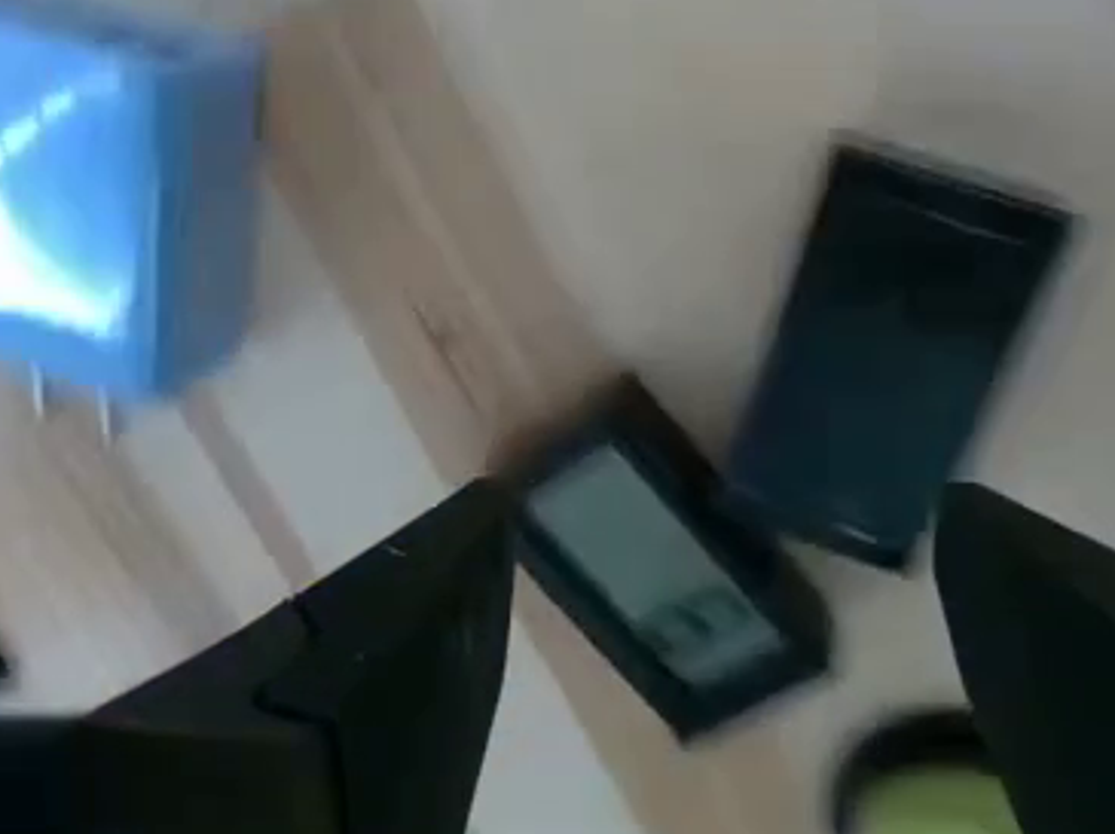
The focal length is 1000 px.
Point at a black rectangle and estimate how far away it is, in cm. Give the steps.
Pixel: (933, 252)
Edge pixels: (779, 322), (987, 394)
Size in pixels = √((987 − 779)² + (394 − 322)²) = 220 px
Actual size ≈ 3.1 cm
Depth = focal length × actual size ÷ size in pixels = 1000 × 3.1 ÷ 220 = 14.1 cm
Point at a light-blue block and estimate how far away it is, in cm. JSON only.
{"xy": [77, 108], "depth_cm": 13.7}
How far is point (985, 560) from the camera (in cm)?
9.2
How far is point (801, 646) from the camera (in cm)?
16.7
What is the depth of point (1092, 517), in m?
0.162
